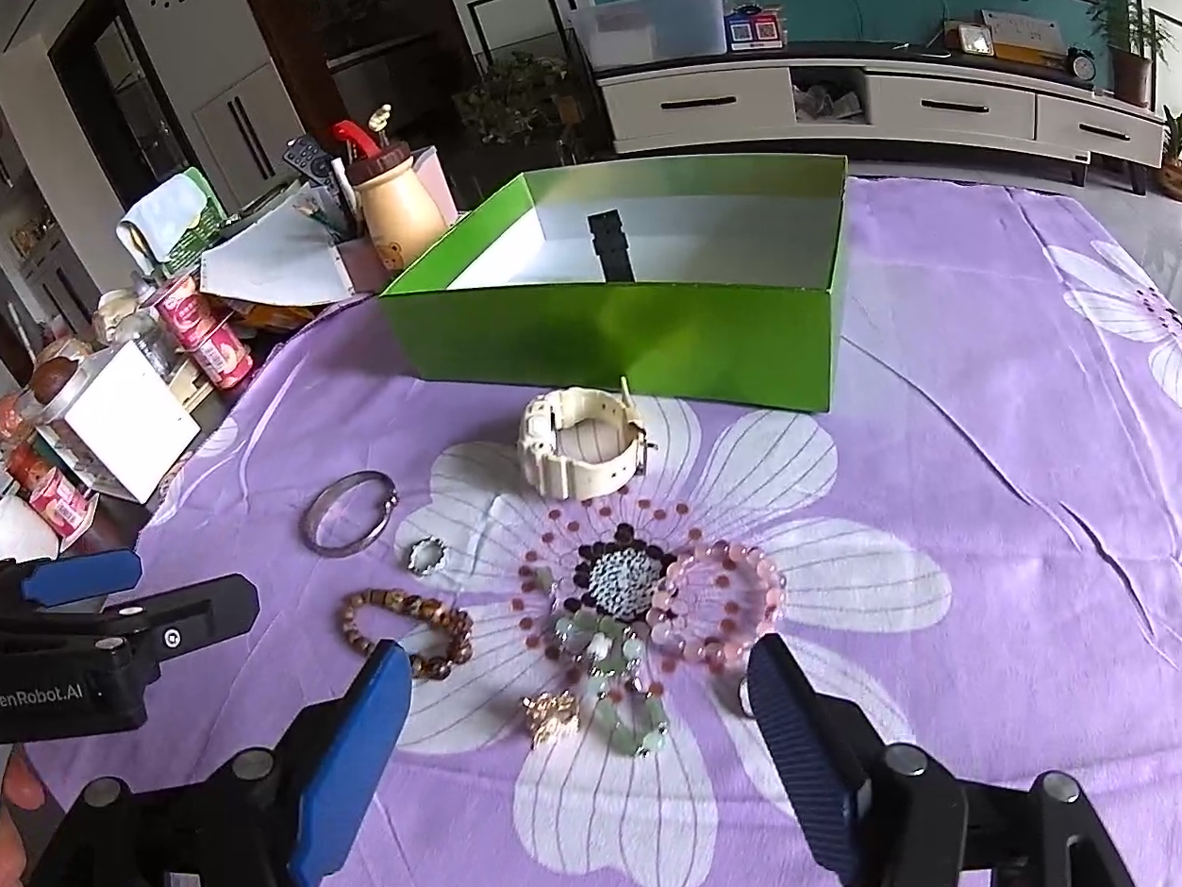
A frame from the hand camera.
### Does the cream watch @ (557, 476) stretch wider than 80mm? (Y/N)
N

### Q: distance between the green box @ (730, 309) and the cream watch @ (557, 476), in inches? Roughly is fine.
approx. 4in

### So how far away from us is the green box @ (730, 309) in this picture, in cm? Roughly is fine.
approx. 26cm

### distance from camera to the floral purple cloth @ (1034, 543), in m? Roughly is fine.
approx. 0.20m

